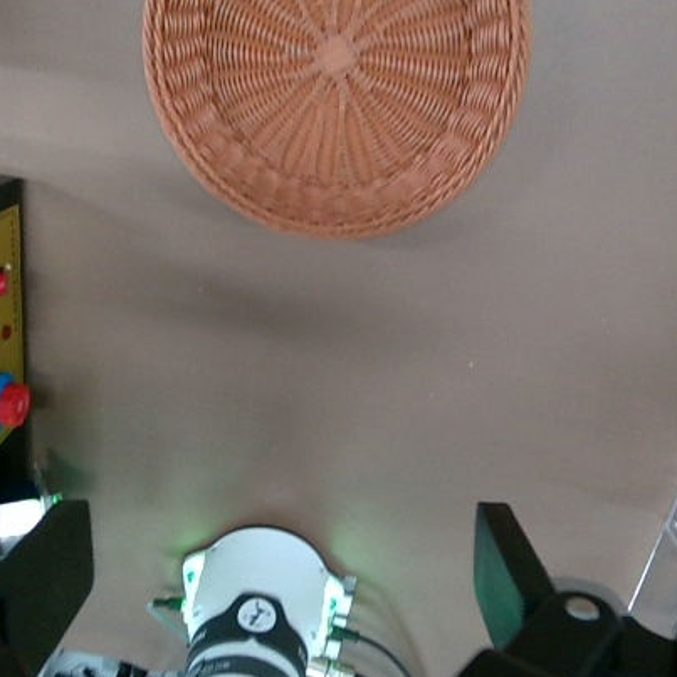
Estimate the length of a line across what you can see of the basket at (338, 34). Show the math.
Physical size: about 29.2 cm
Opposite edges: (145, 64), (526, 64)
Size in the image = 526 - 145 = 381 px
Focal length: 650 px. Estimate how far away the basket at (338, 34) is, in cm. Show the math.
Distance = focal length * physical size / size in the image = 650 * 29.2 / 381 = 49.8 cm
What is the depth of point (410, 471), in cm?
70.2
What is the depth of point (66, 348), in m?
0.666
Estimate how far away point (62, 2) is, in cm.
54.2
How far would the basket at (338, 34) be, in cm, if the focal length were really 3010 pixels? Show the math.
Distance = focal length * physical size / size in the image = 3010 * 29.2 / 381 = 230.7 cm
